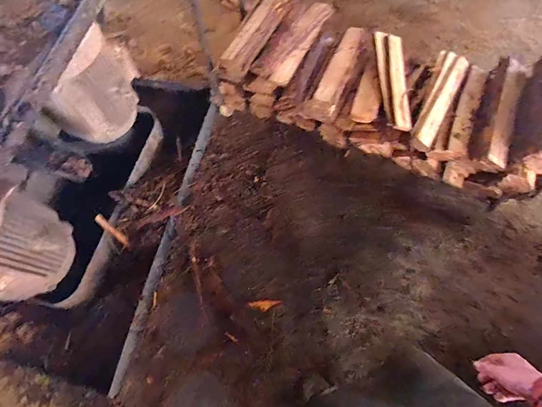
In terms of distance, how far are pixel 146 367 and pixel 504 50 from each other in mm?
2365

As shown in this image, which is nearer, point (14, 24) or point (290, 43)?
point (14, 24)

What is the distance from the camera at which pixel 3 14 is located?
31.13 inches

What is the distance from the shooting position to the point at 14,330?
124.1cm

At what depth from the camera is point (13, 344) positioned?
1241 millimetres

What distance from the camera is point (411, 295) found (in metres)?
1.346

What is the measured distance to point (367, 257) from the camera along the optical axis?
4.677ft

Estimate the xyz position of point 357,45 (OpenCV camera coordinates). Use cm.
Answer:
(37.3, -68.8, 138.3)

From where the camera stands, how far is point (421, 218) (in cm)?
153.7

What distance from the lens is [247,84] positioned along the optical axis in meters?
1.368

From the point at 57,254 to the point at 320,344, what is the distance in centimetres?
103.8

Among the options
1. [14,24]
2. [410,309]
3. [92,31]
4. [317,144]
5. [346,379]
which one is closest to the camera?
[14,24]

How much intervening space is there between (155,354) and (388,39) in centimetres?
165.9

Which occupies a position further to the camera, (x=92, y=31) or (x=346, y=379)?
(x=346, y=379)

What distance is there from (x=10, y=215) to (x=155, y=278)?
598 millimetres

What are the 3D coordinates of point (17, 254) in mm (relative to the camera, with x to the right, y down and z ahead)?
(-763, 153, 896)

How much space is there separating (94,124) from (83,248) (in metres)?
0.505

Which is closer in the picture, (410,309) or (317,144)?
(410,309)

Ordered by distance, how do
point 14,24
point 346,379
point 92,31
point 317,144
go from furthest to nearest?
1. point 317,144
2. point 346,379
3. point 92,31
4. point 14,24

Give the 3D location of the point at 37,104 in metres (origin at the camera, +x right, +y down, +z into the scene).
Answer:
(-0.571, -0.242, 0.732)

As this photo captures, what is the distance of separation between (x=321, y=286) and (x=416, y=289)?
39.4 cm

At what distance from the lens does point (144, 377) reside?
1.222 m

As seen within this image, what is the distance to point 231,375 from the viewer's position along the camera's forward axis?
49.52 inches
